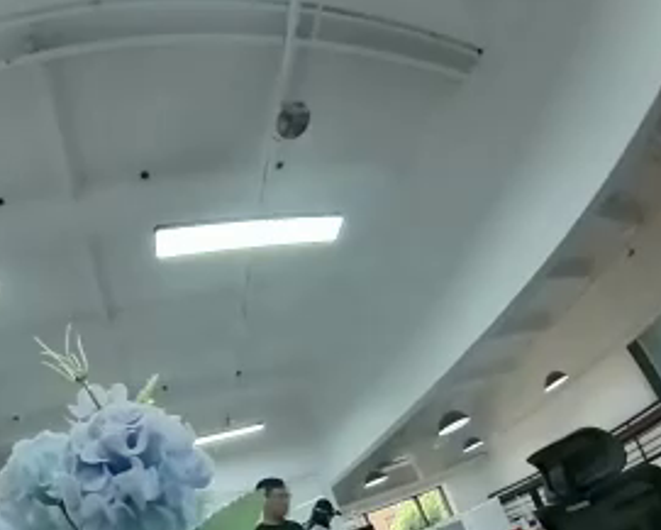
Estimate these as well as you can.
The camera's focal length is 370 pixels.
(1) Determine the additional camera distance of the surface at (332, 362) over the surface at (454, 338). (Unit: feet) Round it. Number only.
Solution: 6
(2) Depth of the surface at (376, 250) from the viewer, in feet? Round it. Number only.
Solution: 14
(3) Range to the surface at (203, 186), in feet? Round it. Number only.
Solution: 9
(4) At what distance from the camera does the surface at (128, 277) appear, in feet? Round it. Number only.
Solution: 10
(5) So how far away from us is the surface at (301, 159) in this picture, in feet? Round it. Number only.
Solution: 10
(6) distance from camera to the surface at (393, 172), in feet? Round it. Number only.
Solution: 12
